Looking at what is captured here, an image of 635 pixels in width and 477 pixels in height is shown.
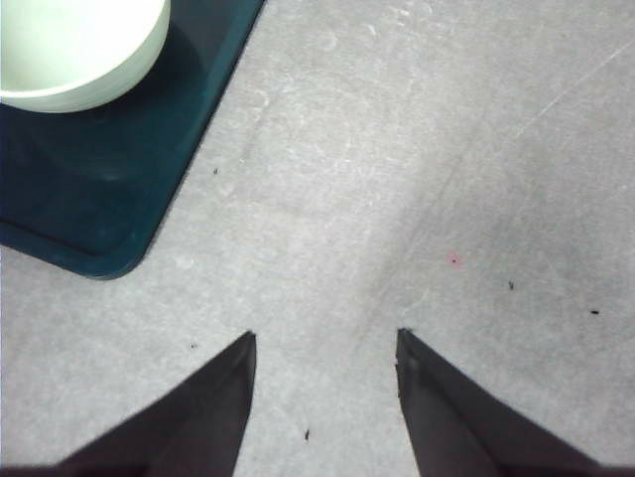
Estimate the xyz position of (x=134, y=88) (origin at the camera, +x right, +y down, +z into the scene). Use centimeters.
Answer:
(-12.2, -9.4, 28.7)

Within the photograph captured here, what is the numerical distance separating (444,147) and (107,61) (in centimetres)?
22.3

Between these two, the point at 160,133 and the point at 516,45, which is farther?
the point at 516,45

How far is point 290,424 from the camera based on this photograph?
9.88 inches

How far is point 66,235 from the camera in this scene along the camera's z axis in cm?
26.4

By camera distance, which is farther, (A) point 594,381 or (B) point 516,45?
(B) point 516,45

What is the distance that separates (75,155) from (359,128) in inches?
6.94

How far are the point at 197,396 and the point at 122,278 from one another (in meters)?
0.198

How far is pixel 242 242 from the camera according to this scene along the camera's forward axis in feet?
0.891

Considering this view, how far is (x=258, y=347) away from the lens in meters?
0.259

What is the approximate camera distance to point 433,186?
287 millimetres

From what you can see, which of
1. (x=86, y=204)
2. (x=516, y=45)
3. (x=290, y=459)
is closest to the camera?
(x=290, y=459)

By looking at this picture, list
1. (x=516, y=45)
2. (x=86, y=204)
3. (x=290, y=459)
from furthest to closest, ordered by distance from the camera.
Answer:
(x=516, y=45) > (x=86, y=204) > (x=290, y=459)

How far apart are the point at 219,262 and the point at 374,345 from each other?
104 millimetres

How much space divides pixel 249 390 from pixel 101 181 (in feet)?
0.687

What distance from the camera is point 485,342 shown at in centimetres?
26.7

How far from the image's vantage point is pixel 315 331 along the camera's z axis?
26.3 cm

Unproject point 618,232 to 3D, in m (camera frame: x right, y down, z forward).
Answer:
(0.186, -0.003, 0.288)

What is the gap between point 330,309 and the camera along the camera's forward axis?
0.266 meters

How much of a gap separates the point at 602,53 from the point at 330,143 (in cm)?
20.5

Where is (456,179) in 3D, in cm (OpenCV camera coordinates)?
(8.4, -3.7, 28.9)

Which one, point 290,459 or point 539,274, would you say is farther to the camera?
point 539,274

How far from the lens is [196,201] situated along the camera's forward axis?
275 millimetres
